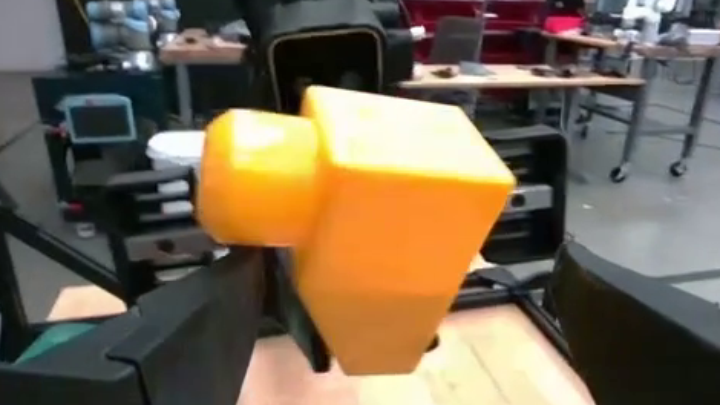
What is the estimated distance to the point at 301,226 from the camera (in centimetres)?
10.5

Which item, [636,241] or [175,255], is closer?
[175,255]

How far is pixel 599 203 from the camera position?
3255 mm

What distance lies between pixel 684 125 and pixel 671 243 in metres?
1.698

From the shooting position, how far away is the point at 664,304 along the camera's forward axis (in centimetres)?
7.8

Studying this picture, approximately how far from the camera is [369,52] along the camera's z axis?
0.197 meters

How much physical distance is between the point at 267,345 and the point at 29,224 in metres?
0.340

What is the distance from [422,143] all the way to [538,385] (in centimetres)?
65.1

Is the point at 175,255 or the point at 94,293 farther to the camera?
the point at 94,293

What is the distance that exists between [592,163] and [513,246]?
410.5 centimetres

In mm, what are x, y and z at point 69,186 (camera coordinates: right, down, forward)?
(-1471, -83, 2499)

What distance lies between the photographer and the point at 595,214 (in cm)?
311.0

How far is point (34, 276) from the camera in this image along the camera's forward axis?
214.4cm

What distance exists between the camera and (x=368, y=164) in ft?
0.314

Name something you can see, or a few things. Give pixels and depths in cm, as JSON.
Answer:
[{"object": "block", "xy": [376, 232], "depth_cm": 10.6}]

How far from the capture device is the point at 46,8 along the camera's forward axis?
454.8 centimetres

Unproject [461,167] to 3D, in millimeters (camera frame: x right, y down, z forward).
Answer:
(20, -7, 100)

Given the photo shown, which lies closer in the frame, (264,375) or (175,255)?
(175,255)
